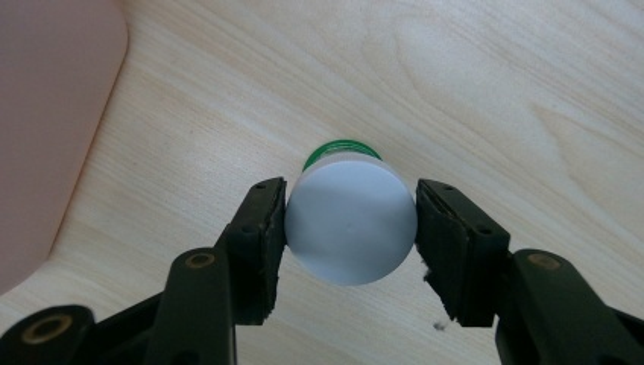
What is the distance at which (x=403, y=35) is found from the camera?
13.6 centimetres

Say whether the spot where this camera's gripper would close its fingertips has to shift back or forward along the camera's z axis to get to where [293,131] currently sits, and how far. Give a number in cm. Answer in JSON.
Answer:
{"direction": "forward", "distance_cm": 3.5}

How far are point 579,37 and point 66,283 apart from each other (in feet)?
0.87

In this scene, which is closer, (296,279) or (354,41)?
(354,41)

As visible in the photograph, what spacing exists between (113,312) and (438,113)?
0.19 m

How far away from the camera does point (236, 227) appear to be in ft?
0.24

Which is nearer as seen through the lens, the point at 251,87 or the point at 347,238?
the point at 347,238

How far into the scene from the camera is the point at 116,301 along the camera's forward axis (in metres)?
0.17

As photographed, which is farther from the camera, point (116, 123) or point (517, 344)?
point (116, 123)

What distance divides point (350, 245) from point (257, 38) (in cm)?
9.8

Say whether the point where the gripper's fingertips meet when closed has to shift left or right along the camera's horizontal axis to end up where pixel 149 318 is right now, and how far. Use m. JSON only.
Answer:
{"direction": "left", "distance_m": 0.042}

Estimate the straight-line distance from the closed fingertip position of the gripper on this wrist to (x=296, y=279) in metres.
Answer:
0.07

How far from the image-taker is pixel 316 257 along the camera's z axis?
90mm

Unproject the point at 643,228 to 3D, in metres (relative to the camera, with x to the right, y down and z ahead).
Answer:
(0.147, 0.021, 0.150)

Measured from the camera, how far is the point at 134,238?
16.2 cm

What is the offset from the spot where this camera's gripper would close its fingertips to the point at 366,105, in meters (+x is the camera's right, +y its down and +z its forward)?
(0.011, -0.040, 0.031)

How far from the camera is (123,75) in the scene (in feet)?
0.47

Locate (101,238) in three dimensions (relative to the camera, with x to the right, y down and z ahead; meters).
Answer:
(-0.109, 0.028, 0.163)

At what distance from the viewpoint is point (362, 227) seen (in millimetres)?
88

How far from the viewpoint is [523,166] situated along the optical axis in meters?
0.15

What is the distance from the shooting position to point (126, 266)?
166 mm

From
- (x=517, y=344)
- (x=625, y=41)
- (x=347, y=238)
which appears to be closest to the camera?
(x=517, y=344)

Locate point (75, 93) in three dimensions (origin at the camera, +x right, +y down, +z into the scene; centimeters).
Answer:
(-9.2, -3.3, 12.2)

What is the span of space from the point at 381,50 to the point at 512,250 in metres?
0.11

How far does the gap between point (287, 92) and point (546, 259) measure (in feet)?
0.37

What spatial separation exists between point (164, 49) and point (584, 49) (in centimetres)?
17.5

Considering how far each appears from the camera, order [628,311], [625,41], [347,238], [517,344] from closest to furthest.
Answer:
[517,344] < [347,238] < [625,41] < [628,311]
